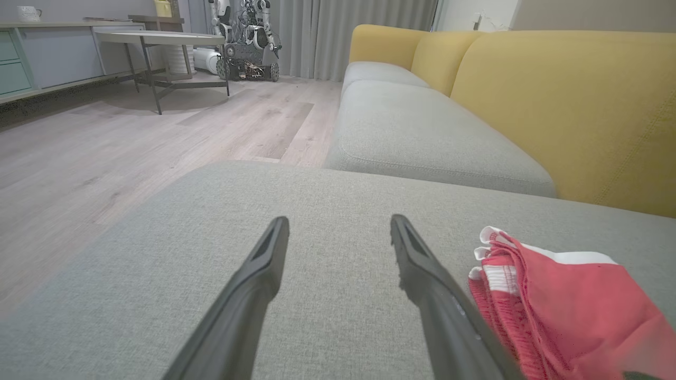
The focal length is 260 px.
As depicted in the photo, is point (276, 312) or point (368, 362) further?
point (276, 312)

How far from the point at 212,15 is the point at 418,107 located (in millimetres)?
3224

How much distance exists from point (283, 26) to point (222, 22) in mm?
710

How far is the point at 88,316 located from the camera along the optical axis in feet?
0.641

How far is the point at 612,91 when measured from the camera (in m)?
0.535

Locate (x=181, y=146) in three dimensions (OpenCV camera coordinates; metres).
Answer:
(-0.800, -0.281, 1.308)

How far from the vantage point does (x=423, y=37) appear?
2.287m

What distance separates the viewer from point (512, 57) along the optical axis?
92.0 cm

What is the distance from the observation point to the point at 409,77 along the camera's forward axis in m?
1.837

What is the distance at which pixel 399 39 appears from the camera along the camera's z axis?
2431 millimetres

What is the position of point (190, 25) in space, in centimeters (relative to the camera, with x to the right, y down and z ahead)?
(-183.8, -219.7, 312.9)

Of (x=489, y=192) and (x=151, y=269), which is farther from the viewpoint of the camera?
(x=489, y=192)

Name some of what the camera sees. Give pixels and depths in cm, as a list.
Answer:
- garment (570, 306): 18.9 cm

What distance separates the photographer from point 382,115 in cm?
79.6

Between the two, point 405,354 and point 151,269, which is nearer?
point 405,354

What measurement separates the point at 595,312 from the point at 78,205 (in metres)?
1.284

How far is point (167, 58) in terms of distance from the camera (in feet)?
8.766

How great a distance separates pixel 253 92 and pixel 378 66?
3.938 feet
